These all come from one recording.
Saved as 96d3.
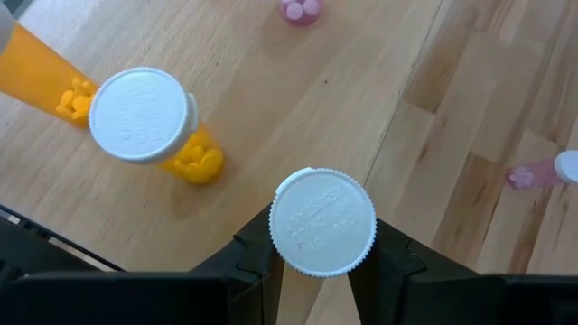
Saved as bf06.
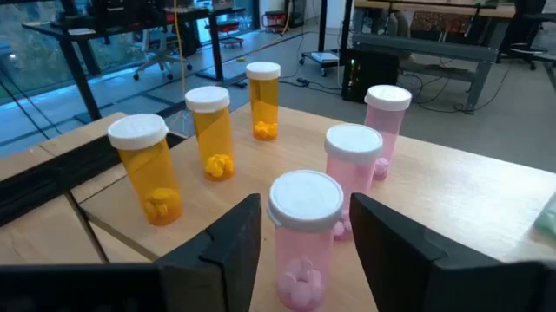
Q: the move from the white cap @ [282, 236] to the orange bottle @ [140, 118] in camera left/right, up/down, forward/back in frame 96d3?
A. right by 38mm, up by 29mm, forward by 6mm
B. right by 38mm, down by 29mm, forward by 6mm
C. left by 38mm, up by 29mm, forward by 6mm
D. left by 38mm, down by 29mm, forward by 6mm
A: C. left by 38mm, up by 29mm, forward by 6mm
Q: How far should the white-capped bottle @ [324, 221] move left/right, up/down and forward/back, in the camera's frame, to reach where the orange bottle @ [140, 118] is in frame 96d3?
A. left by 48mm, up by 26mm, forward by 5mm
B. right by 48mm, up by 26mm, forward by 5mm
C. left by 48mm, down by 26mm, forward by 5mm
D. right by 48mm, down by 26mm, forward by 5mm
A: A. left by 48mm, up by 26mm, forward by 5mm
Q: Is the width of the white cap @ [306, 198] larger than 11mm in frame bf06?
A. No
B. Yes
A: B. Yes
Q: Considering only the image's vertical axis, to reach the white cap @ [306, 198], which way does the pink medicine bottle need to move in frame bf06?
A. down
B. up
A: A. down
